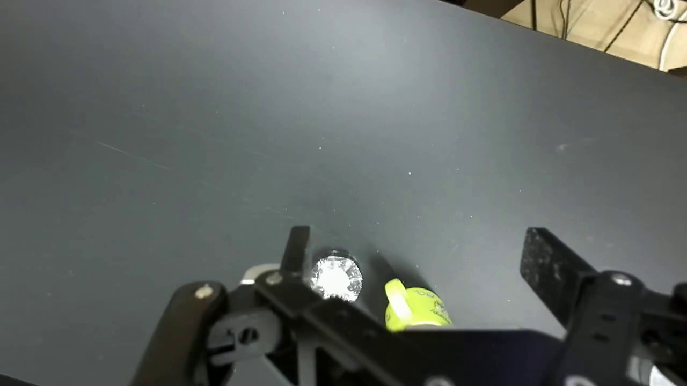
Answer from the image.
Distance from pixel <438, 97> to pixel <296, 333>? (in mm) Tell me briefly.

That's roughly 450mm.

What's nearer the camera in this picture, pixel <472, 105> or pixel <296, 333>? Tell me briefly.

That's pixel <296, 333>.

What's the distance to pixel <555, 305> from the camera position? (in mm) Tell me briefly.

Maybe 136mm.

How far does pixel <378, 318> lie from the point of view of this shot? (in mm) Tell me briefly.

It's 560mm away.

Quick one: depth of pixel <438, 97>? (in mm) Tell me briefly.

499mm, roughly.

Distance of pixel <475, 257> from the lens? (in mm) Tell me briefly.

The camera is 536mm from pixel <475, 257>.

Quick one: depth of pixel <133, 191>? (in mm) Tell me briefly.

It's about 544mm away.

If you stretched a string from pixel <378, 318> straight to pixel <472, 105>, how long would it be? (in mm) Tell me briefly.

Approximately 317mm.

